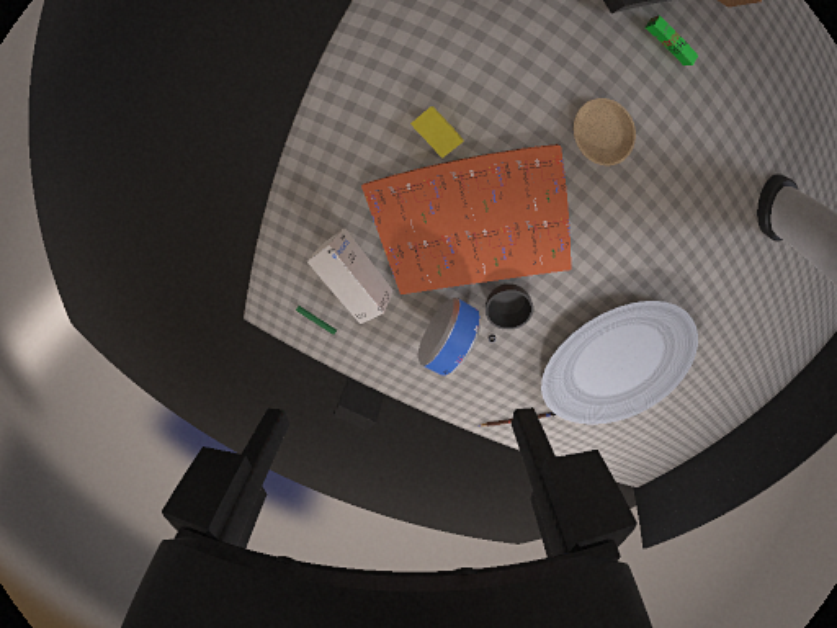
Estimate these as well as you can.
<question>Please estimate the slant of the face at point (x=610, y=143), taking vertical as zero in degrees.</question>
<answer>88</answer>
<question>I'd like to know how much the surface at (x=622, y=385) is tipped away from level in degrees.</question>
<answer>2</answer>
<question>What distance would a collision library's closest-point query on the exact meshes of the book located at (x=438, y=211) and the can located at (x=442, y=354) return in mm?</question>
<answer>12</answer>
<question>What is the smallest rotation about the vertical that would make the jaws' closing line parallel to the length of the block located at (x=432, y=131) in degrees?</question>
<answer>49</answer>
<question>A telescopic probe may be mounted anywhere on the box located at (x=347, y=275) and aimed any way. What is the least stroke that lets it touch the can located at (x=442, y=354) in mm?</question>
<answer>58</answer>
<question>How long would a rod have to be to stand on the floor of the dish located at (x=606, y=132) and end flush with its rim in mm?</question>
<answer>9</answer>
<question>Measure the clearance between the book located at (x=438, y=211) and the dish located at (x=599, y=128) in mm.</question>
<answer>15</answer>
